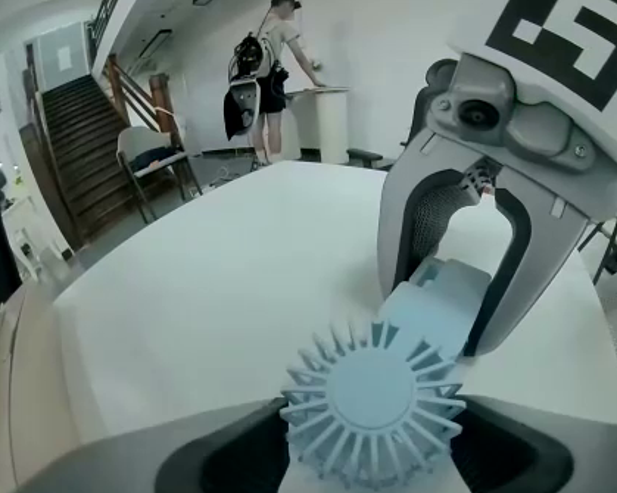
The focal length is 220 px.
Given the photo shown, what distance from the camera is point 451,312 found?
98mm

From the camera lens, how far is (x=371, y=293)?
16.0cm

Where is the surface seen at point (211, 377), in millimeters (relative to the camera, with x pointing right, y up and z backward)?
(-64, -77, -122)

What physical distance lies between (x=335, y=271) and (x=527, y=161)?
159mm

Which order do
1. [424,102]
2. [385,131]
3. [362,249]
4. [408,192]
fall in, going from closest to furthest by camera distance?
[408,192] → [362,249] → [424,102] → [385,131]

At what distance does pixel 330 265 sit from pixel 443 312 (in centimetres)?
11.1

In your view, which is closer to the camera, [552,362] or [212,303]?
[552,362]

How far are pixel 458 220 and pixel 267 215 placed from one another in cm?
24.8

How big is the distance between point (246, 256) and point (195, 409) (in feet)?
0.48

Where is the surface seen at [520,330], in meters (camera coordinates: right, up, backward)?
(0.144, -0.053, -0.100)

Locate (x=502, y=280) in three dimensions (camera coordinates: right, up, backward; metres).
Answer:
(0.105, -0.015, -0.091)

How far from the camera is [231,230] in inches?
11.11

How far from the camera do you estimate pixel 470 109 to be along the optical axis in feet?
0.32

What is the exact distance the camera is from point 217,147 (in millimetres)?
4166

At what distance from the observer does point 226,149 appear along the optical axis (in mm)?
4057

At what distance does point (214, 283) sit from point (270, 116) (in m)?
2.50

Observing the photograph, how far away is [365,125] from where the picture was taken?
2.30 metres

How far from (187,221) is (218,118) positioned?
426.2 cm

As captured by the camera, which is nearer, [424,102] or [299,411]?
[299,411]

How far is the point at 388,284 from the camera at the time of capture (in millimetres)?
135

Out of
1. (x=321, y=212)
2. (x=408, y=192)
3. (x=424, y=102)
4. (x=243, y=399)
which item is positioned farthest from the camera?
(x=424, y=102)

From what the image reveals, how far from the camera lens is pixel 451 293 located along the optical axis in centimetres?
10.5

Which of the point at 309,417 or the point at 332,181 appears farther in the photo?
the point at 332,181
